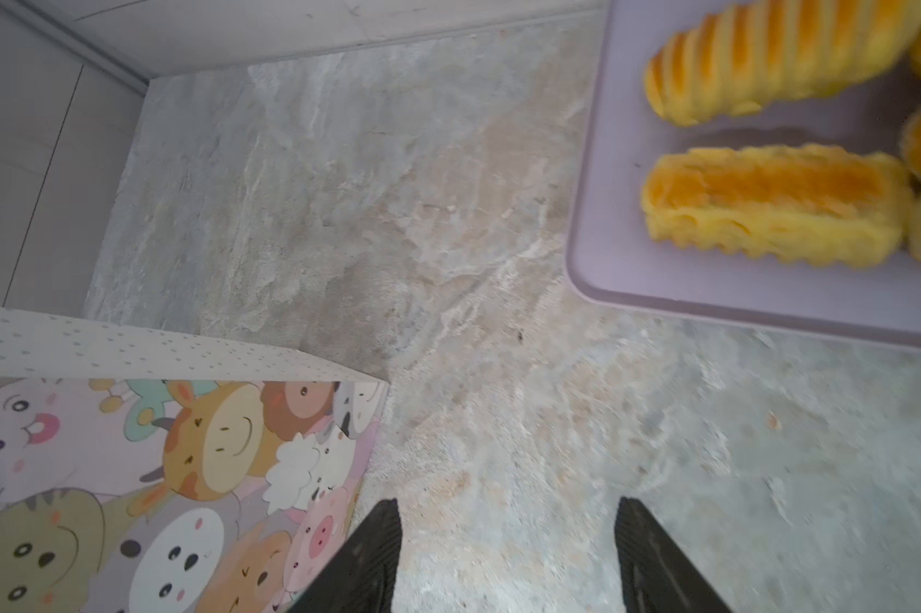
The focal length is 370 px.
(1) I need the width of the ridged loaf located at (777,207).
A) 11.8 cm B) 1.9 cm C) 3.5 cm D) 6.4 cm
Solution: D) 6.4 cm
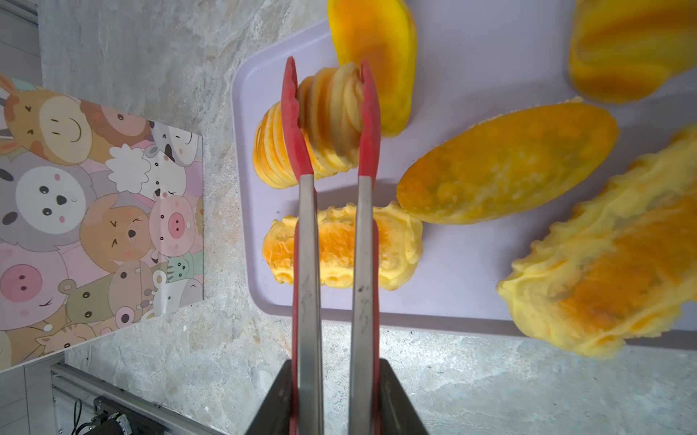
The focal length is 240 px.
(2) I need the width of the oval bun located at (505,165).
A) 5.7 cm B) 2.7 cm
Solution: A) 5.7 cm
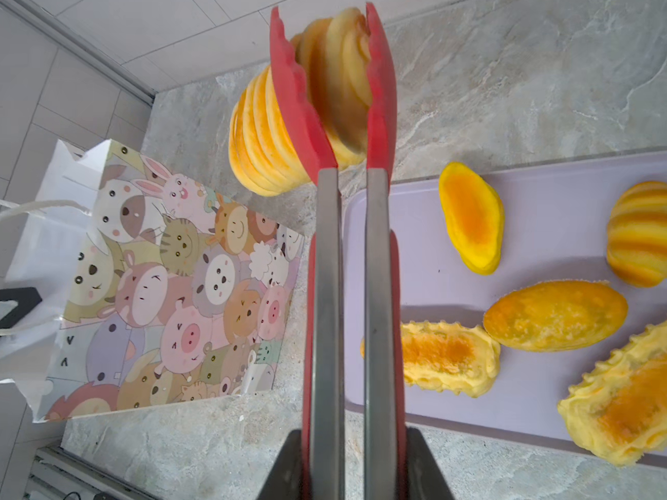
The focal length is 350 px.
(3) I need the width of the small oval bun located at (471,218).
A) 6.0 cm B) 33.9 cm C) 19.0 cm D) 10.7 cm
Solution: A) 6.0 cm
